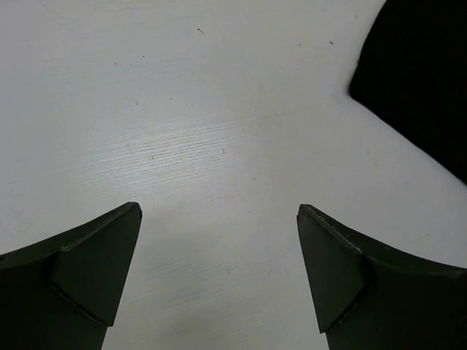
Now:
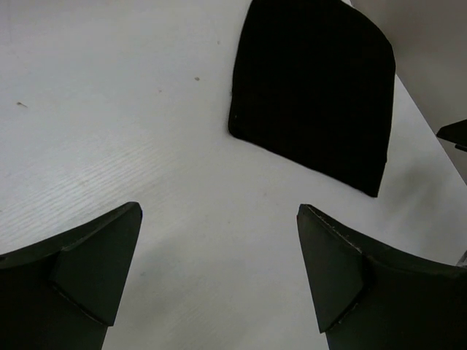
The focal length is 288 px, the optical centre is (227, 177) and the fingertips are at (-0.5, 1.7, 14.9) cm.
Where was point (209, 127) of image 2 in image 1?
[332, 84]
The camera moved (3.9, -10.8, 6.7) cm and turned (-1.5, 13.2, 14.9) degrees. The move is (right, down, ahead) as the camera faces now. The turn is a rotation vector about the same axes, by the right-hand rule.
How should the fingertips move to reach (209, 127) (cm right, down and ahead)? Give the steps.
Same point in image 1: (332, 84)
Lens distortion: small
Without the rotation = (332, 84) rotated by (1.5, -13.2, -14.9) degrees = (236, 65)
Shift in y = 65 - 127 = -62 px
Pixels from centre = 65 - 177 = -112 px
Depth = (focal length * move down - pixels from centre * move ahead) / shift = (288 * (-10.8) - (-112) * 6.7) / (-62) = (-3110.4 - (-750.4)) / (-62) = -2360 / (-62) = 38.1 cm
Right of the camera = (x - centre x) * depth / focal length = (209 - 227) * 38.1 / 288 = -2.4 cm
Down from the camera = (y - centre y) * depth / focal length = (127 - 177) * 38.1 / 288 = -6.6 cm
From the fingertips = (right, down, depth) - fingertips = (-2.4, -6.6, 38.1) - (-0.5, 1.7, 14.9) = (-1.9, -8.3, 23.2) cm
Between the fingers? no
